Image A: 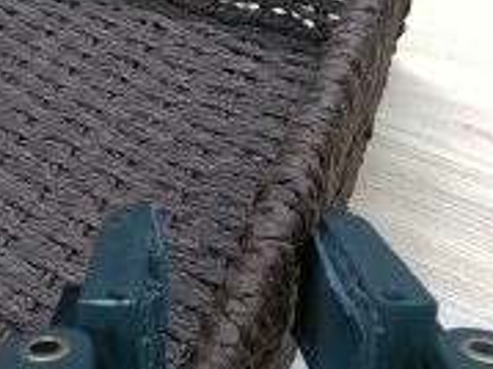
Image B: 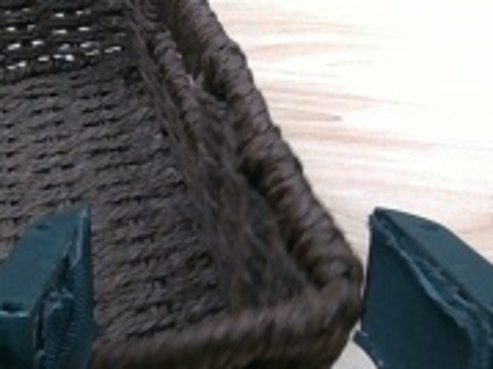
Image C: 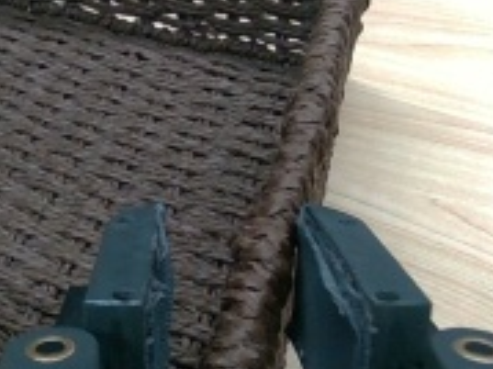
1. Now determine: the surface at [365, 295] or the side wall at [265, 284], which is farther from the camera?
side wall at [265, 284]
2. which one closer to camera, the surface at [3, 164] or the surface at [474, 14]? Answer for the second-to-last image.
surface at [3, 164]
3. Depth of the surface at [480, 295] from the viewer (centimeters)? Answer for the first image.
21.5
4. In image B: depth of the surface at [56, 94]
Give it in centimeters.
31.5
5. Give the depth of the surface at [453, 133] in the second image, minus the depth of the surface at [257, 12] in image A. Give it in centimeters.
5.7
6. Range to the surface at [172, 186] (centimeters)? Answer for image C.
25.5
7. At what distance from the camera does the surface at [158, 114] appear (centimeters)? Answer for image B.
29.6
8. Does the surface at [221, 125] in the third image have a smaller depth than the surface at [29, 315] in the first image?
No.
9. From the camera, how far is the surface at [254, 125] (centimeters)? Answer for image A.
23.8
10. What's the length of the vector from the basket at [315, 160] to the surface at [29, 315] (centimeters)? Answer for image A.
12.5
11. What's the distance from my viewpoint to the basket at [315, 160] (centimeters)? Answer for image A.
10.9
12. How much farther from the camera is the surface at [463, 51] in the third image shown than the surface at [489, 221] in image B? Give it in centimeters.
6.2
